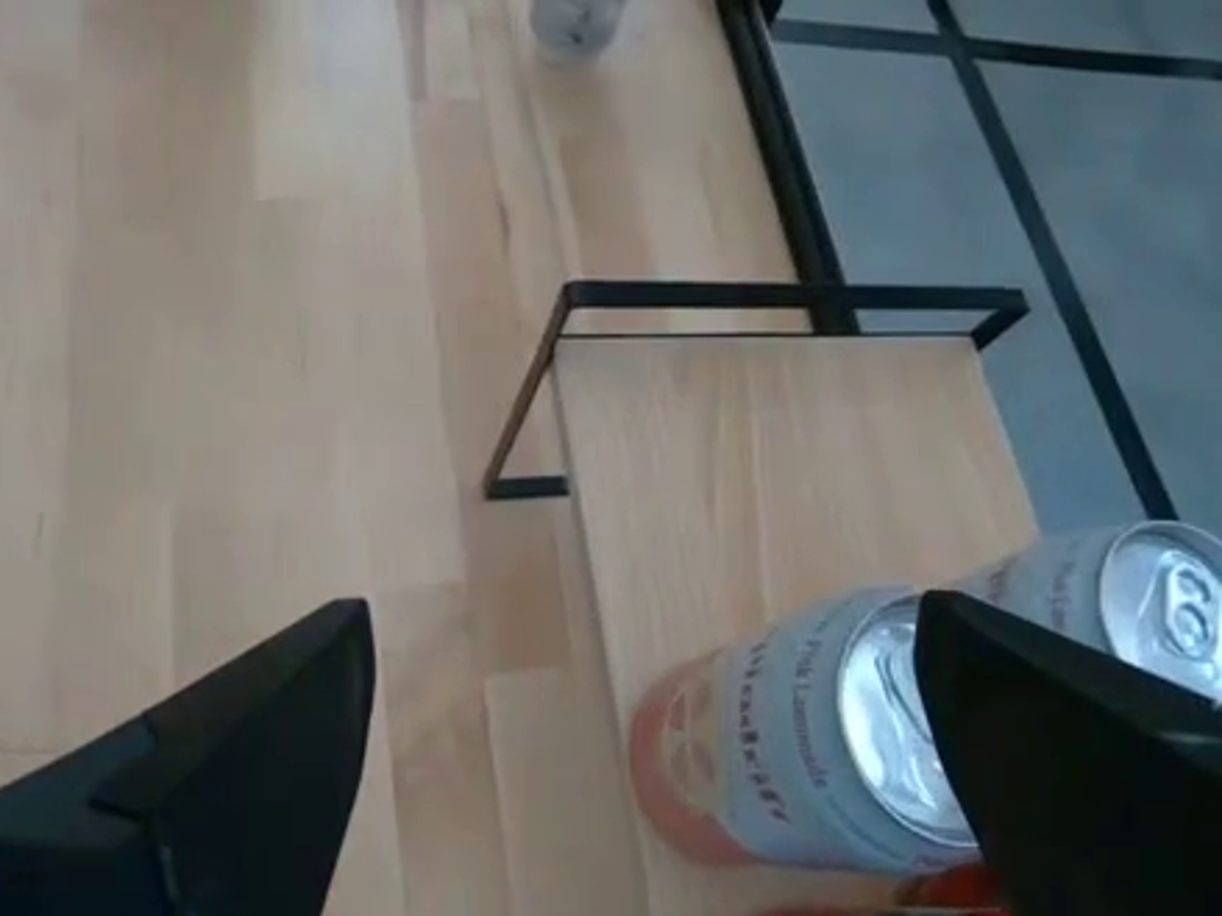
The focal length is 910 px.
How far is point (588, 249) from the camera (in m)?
0.556
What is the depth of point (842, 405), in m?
0.373
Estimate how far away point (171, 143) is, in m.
0.514
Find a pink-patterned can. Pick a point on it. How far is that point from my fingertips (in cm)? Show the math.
Where the fingertips would meet: at (648, 656), depth ≈ 10.9 cm
Pink-patterned can: at (786, 767), depth ≈ 20.4 cm
Ahead = object depth - fingertip depth = 20.4 - 10.9 = 9.5 cm
Right of the fingertips ≈ 4.0 cm
Down from the fingertips ≈ 4.1 cm
Distance = √(ahead² + right² + down²) = √(9.5² + 4.0² + 4.1²) = 11.1 cm
